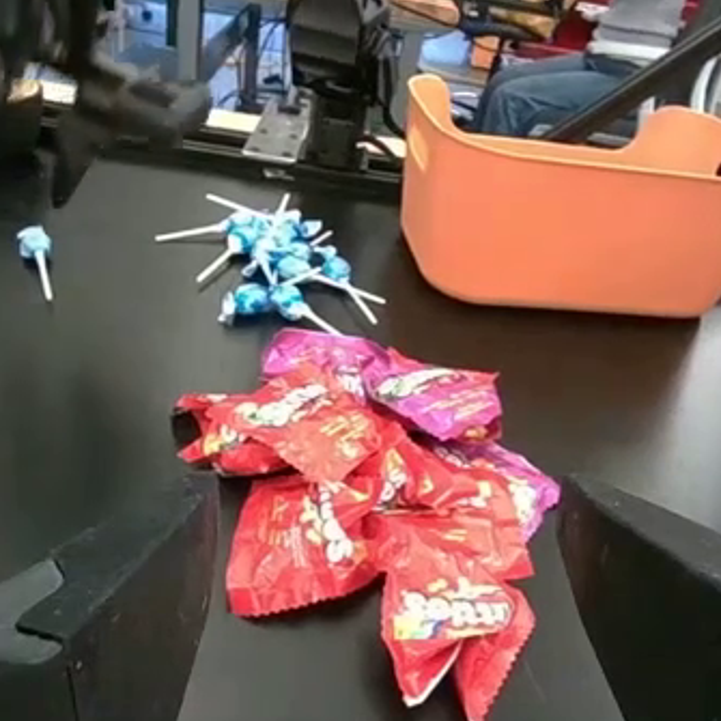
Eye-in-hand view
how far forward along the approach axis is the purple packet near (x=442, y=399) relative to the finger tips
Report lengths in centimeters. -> Around 24.2 cm to go.
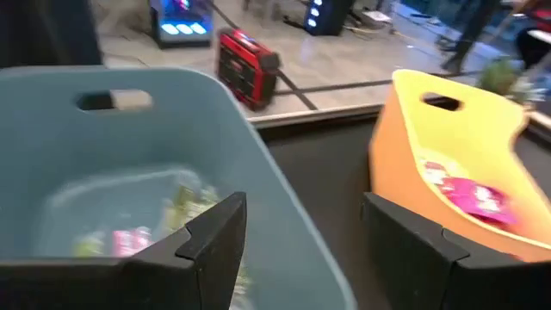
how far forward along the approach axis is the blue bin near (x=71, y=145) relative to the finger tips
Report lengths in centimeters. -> Around 14.6 cm to go.
